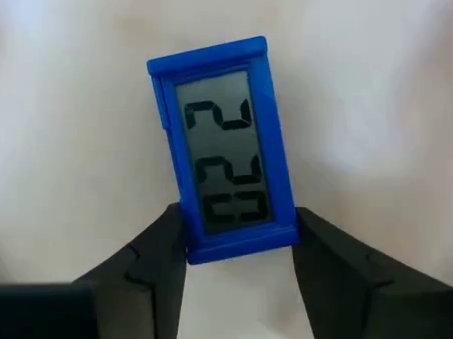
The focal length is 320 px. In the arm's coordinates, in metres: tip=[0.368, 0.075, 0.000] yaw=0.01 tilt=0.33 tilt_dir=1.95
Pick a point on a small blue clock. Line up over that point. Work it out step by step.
Small blue clock: pixel (224, 148)
Spot straight below the gripper: (239, 219)
Error right in the picture: about -0.005 m
Error up in the picture: about 0.024 m
Picture right, in the arm's axes = (cos(yaw), sin(yaw)) = (cos(0.01), sin(0.01)) = (1.000, 0.010)
Picture up, in the arm's axes = (-sin(yaw), cos(yaw)) = (-0.010, 1.000)
Move = error right * picture right + error up * picture up = -0.005 * (1.000, 0.010) + 0.024 * (-0.010, 1.000) = (-0.005, 0.024) m
Target = tip + move = (0.368, 0.075) + (-0.005, 0.024) = (0.363, 0.099) m
Distance to move = sqrt((-0.005)^2 + 0.024^2) = 0.025 m
Lined up to begin with (within 0.02 m)? 0.025 >= 0.02, so no
